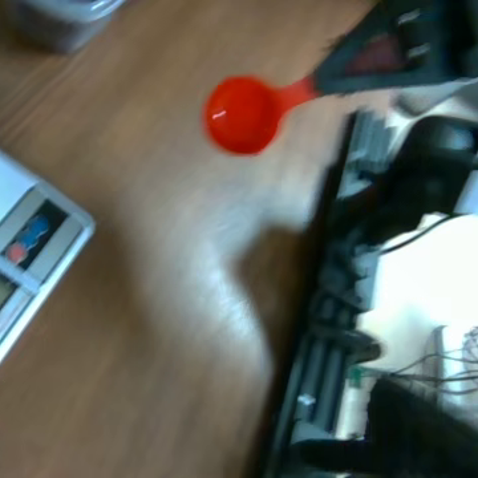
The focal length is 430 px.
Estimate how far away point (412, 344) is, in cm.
138.8
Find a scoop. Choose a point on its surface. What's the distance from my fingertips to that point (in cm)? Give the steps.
Where the fingertips would meet: pixel (171, 392), depth ≈ 9.5 cm
Scoop: pixel (247, 106), depth ≈ 31.6 cm
Ahead = object depth − fingertip depth = 31.6 − 9.5 = 22.1 cm
Right of the fingertips ≈ 5.4 cm
Down from the fingertips ≈ -13.1 cm
Distance = √(ahead² + right² + down²) = √(22.1² + 5.4² + (-13.1)²) = 26.3 cm
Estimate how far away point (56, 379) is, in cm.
33.3
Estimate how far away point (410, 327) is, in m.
1.413
